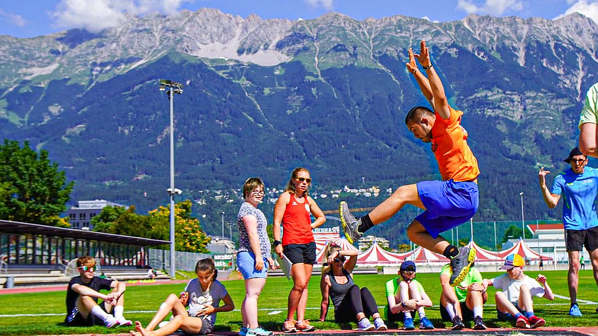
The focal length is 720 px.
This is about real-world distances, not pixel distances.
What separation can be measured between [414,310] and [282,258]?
72.5 inches

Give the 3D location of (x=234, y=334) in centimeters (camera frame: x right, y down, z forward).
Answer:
(-77, 197, 858)

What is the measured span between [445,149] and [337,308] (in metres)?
3.71

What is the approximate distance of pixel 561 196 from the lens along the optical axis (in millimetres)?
10270

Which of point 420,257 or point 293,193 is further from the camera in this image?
point 420,257

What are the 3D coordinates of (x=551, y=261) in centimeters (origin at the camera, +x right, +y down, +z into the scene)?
(2299, 851, 6505)

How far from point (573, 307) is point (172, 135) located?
41960 millimetres

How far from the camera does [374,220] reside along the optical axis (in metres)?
6.38

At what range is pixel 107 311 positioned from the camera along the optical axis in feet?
32.8

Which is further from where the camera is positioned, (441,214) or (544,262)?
(544,262)

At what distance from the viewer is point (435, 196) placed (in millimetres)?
6203

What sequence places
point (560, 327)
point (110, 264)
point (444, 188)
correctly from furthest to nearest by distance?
point (110, 264) → point (560, 327) → point (444, 188)

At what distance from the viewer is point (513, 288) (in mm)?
9044

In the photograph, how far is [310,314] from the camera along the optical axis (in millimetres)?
11145

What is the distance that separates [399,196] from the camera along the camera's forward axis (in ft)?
20.3

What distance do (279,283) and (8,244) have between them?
17.1 metres

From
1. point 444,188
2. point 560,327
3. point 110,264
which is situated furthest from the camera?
point 110,264

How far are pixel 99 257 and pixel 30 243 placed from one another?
1116 cm

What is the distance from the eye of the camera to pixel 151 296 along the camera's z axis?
799 inches

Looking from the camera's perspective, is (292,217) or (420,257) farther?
(420,257)

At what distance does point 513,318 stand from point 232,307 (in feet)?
11.5

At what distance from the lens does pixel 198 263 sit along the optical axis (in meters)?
8.86

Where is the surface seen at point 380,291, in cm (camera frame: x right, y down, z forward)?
(228, 345, 2017)
